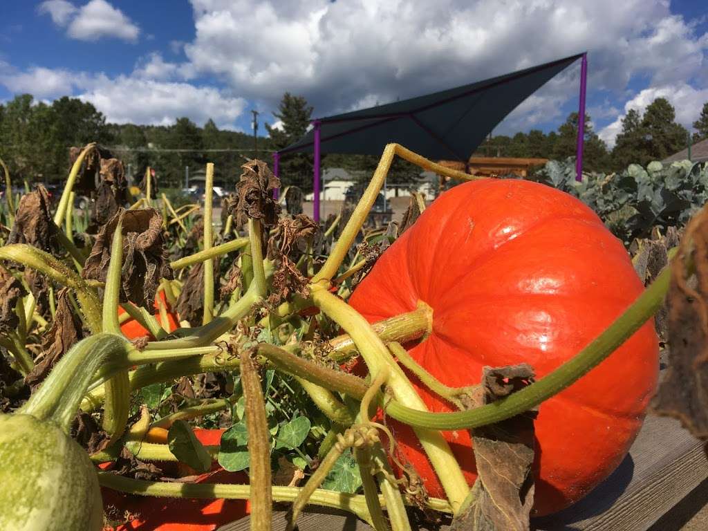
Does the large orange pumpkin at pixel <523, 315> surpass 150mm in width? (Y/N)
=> Y
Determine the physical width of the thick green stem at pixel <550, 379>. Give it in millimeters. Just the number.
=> 19
